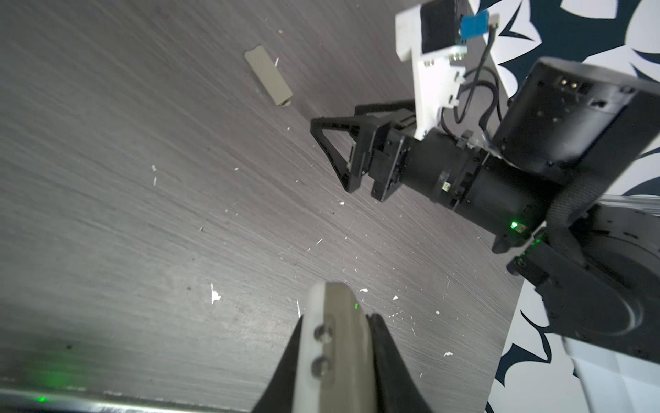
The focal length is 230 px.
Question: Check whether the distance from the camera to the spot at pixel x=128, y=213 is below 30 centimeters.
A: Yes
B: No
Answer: A: Yes

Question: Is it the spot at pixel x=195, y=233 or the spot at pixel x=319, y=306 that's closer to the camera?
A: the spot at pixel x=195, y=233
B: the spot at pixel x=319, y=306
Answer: B: the spot at pixel x=319, y=306

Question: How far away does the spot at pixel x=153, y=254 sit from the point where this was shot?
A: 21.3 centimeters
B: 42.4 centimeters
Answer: A: 21.3 centimeters

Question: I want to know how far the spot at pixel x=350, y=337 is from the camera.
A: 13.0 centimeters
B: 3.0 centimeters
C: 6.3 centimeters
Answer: C: 6.3 centimeters

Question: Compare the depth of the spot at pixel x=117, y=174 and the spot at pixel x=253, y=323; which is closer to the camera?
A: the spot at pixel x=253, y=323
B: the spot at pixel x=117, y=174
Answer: B: the spot at pixel x=117, y=174

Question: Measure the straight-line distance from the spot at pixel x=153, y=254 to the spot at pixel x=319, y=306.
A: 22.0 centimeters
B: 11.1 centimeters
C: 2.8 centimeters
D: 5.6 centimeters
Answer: A: 22.0 centimeters

